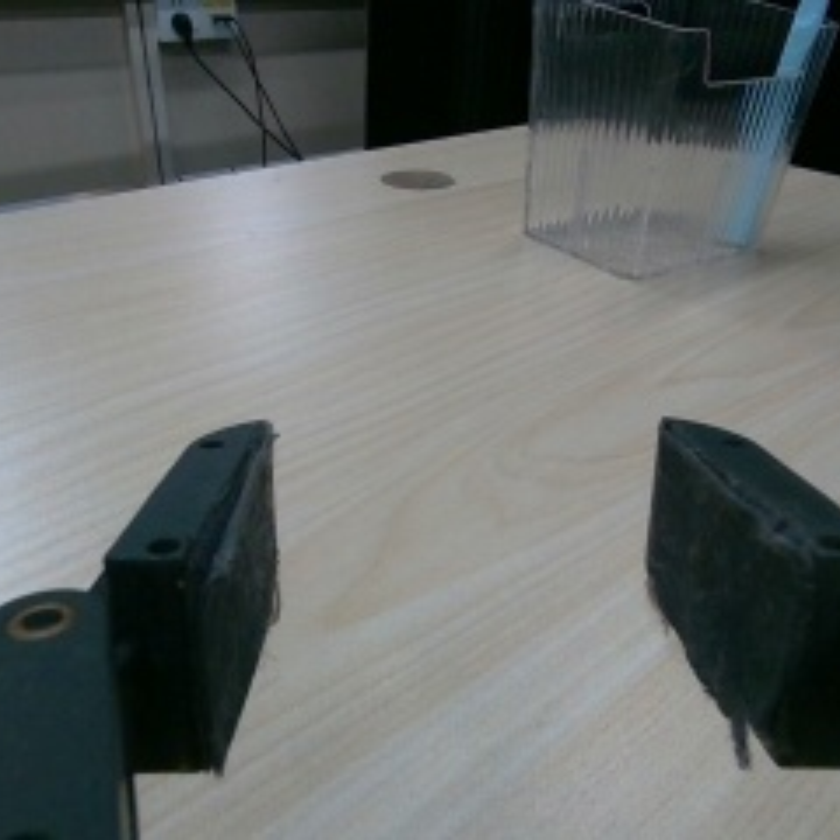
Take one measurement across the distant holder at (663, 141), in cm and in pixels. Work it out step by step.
True span ≈ 12.2 cm
Edge pixels: (530, 140), (796, 140)
Span in the image = 796 − 530 = 266 px
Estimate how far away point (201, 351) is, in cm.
27.6
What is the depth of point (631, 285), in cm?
34.5
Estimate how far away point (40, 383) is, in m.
0.252
